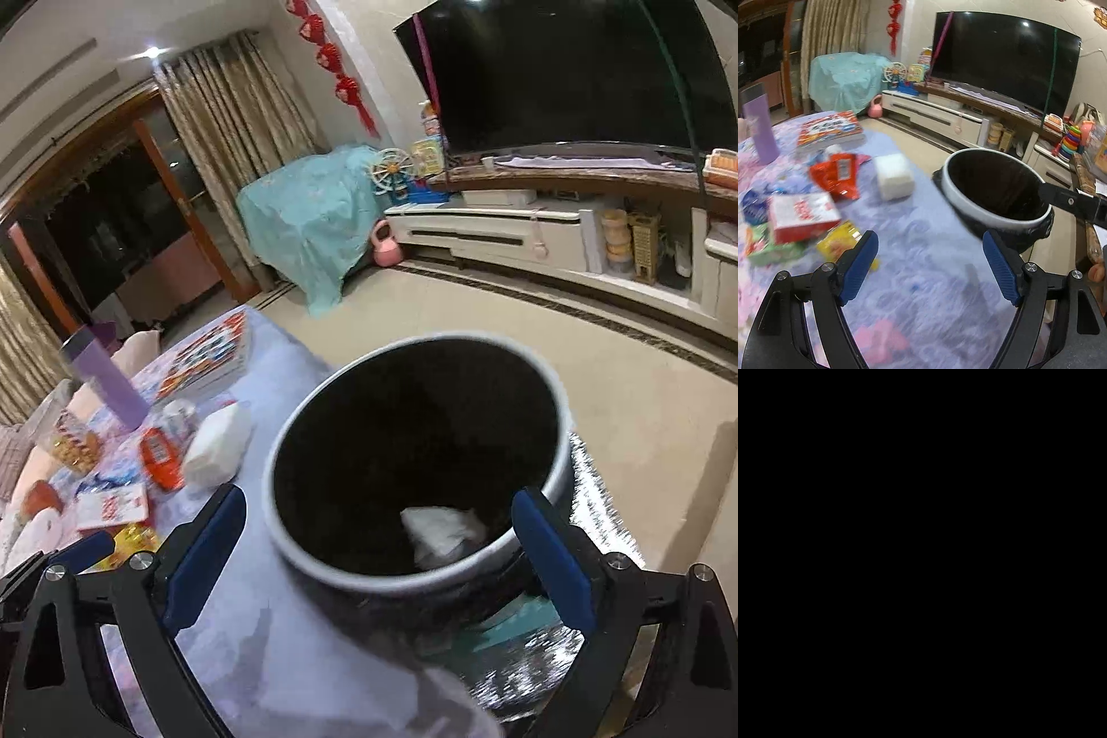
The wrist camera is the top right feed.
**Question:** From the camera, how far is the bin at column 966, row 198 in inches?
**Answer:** approximately 8.8 in

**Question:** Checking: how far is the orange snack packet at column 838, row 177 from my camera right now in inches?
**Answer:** approximately 8.9 in

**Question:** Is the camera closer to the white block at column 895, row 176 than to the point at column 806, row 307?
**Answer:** no

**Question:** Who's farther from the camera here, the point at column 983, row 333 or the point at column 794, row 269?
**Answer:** the point at column 794, row 269

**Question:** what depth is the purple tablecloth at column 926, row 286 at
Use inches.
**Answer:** approximately 6.4 in

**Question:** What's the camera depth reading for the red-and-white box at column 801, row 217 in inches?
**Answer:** approximately 6.1 in

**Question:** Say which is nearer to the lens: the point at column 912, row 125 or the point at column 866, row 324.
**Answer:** the point at column 866, row 324

